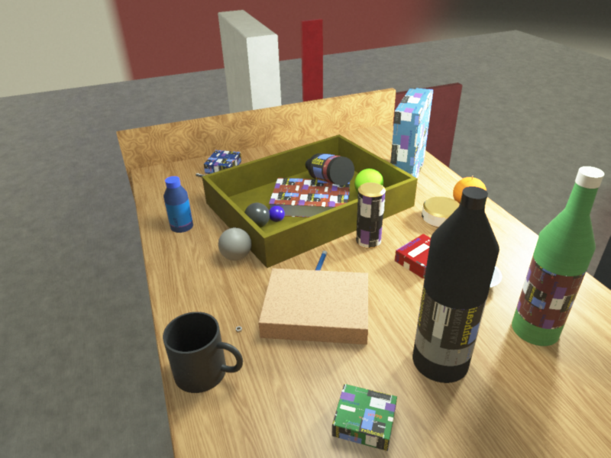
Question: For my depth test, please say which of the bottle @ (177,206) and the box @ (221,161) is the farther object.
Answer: The box

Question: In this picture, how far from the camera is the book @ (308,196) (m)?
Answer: Approximately 1.122m

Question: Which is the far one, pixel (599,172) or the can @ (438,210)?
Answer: The can @ (438,210)

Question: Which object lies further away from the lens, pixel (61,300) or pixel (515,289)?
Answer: Pixel (61,300)

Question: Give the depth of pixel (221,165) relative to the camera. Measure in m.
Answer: Approximately 1.273m

